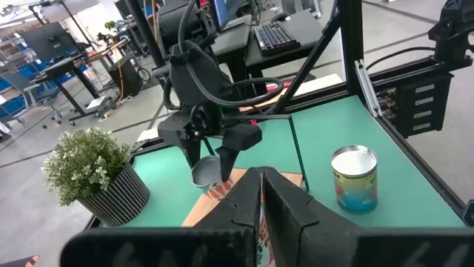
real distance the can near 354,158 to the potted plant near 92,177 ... 49 centimeters
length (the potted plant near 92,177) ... 23 centimeters
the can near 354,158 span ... 11 centimeters
